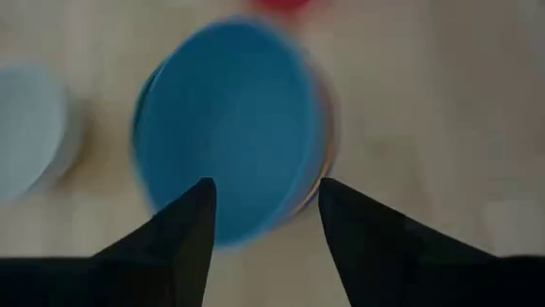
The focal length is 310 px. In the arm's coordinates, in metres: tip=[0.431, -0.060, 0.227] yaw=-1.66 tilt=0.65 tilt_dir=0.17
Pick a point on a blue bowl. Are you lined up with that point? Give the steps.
Blue bowl: at (233, 129)
Spot straight below the gripper: (297, 213)
Error right in the picture ~ -0.042 m
Error up in the picture ~ 0.061 m
Picture right, in the arm's axes = (cos(yaw), sin(yaw)) = (cos(-1.66), sin(-1.66)) = (-0.089, -0.996)
Picture up, in the arm's axes = (-sin(yaw), cos(yaw)) = (0.996, -0.089)
Move = error right * picture right + error up * picture up = -0.042 * (-0.089, -0.996) + 0.061 * (0.996, -0.089) = (0.064, 0.036) m
Goal = tip + move = (0.431, -0.060) + (0.064, 0.036) = (0.495, -0.024) m
Distance to move = sqrt(0.064**2 + 0.036**2) = 0.073 m
Lined up (within 0.02 m)? 0.073 >= 0.02, so no
